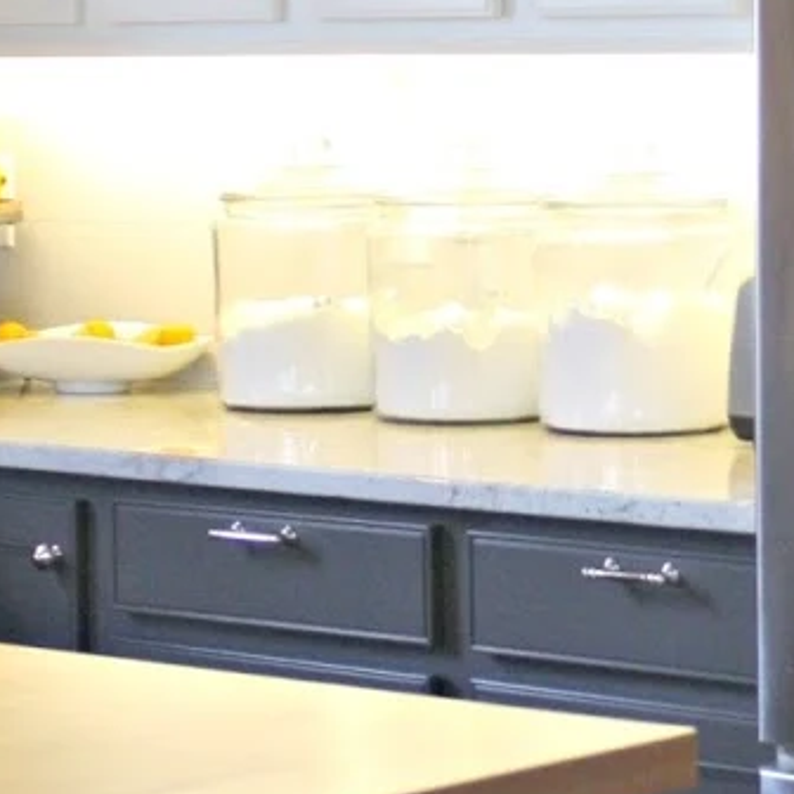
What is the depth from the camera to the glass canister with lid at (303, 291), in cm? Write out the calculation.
Opposite edges: (292, 172), (295, 414)
Real span across the view ≈ 30.7 cm
Apparent span = √((295 - 292)² + (414 - 172)²) = 242 px
Focal length ≈ 3730 px
Depth = focal length × real span / apparent span = 3730 × 30.7 / 242 = 473.2 cm
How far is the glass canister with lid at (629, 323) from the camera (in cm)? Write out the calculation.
Opposite edges: (642, 177), (642, 437)
Real span across the view ≈ 30.3 cm
Apparent span = 437 - 177 = 260 px
Depth = focal length × real span / apparent span = 3730 × 30.3 / 260 = 434.7 cm
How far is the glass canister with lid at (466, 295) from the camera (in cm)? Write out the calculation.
Opposite edges: (457, 197), (457, 425)
Real span across the view ≈ 27.7 cm
Apparent span = 425 - 197 = 228 px
Depth = focal length × real span / apparent span = 3730 × 27.7 / 228 = 453.2 cm
